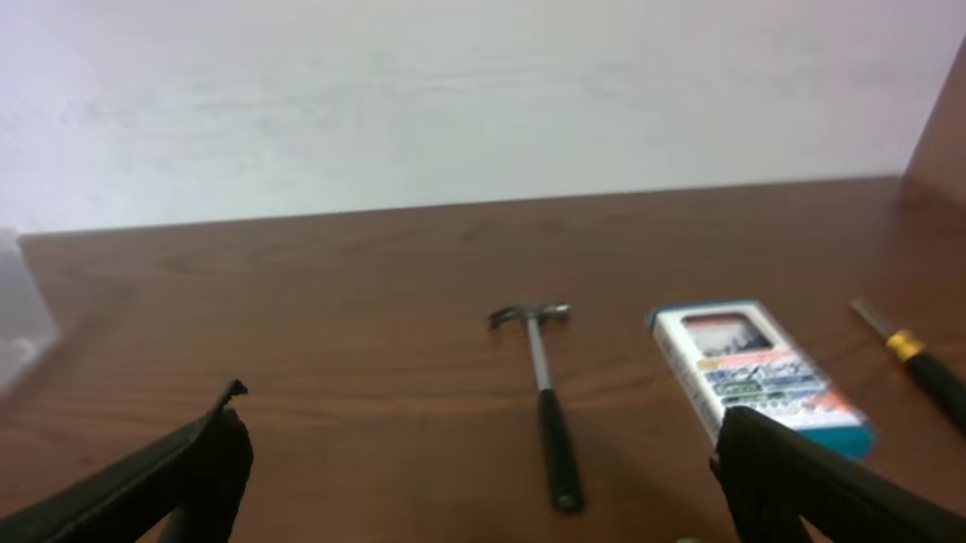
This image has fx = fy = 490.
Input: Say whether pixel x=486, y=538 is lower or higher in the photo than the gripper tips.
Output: Pixel x=486, y=538 is lower in the photo.
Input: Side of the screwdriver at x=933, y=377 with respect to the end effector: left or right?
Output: From what I can see, right.
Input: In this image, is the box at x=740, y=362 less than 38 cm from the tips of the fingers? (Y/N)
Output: Y.
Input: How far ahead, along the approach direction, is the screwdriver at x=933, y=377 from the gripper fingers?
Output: Around 18.2 cm forward.
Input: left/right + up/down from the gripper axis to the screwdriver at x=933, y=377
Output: Move the gripper 28.7 cm right and 11.9 cm down.
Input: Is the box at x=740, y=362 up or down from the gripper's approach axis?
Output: In the tool frame, the vertical direction toward the box at x=740, y=362 is down.
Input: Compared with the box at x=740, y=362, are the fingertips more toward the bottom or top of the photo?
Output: The fingertips are nearer the bottom of the photo than the box at x=740, y=362.
